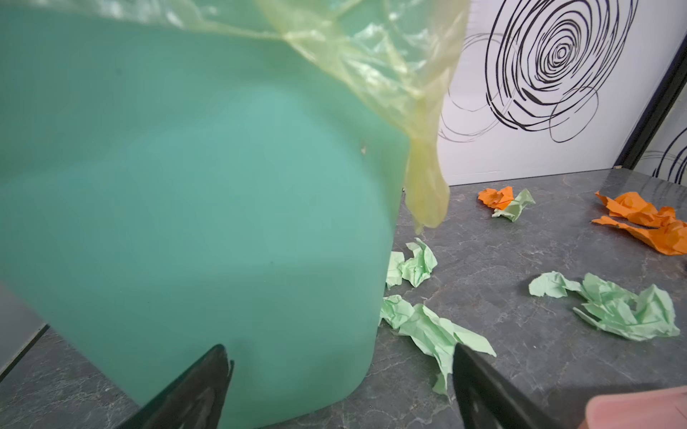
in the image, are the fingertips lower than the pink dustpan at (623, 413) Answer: No.
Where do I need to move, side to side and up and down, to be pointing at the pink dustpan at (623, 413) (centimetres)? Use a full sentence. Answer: Centering the claw on the pink dustpan at (623, 413) means moving it 22.0 cm to the right and 12.1 cm down.
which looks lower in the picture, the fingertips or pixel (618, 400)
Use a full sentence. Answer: In the picture, pixel (618, 400) appears lower than the fingertips.
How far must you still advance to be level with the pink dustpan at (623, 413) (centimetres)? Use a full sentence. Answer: The forward distance from the fingertips along the gripper's pointing direction to the pink dustpan at (623, 413) is 3.8 cm.
